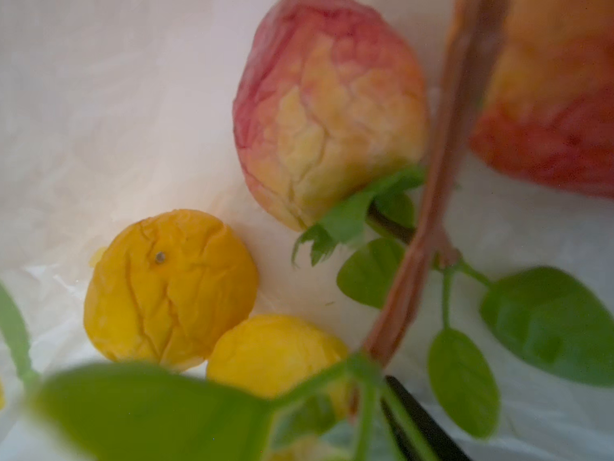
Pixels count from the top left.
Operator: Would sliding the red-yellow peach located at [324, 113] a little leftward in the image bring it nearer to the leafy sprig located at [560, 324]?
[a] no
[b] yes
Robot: a
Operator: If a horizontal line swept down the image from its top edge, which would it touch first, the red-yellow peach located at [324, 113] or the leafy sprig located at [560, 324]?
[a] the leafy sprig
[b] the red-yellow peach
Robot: b
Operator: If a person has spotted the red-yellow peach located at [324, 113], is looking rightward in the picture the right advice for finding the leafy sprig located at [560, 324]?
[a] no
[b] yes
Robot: b
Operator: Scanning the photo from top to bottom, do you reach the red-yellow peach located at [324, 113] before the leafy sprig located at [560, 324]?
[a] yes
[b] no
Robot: a
